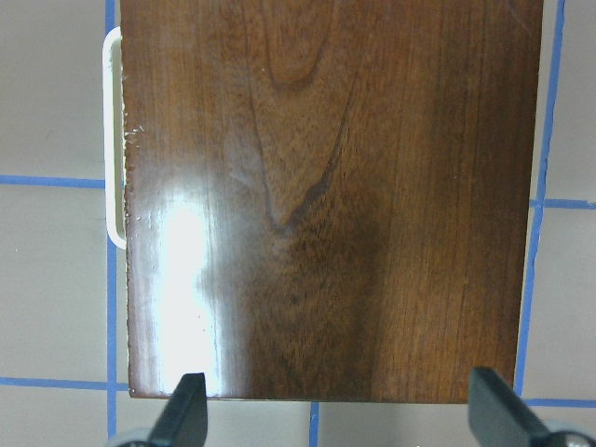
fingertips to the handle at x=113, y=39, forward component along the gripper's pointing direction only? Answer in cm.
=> 18.0 centimeters.
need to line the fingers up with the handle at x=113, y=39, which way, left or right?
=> Left.
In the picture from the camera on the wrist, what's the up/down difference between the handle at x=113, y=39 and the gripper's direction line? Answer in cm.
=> 17.6 centimeters up.
